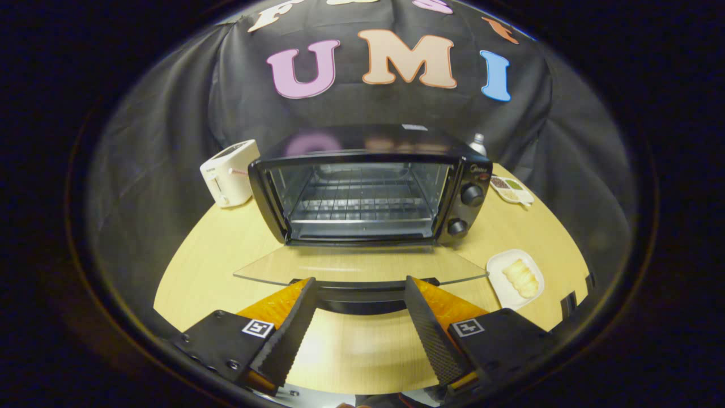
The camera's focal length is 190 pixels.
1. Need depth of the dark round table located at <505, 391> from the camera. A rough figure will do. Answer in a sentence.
I don't see any dark round table in this image.
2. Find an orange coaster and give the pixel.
This image doesn't seem to have an orange coaster in it.
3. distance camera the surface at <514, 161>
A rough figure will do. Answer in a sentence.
The scene depth at the surface at <514, 161> is 71 centimeters.
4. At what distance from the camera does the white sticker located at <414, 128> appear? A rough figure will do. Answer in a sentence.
The white sticker located at <414, 128> has a depth from the camera of 35 centimeters.
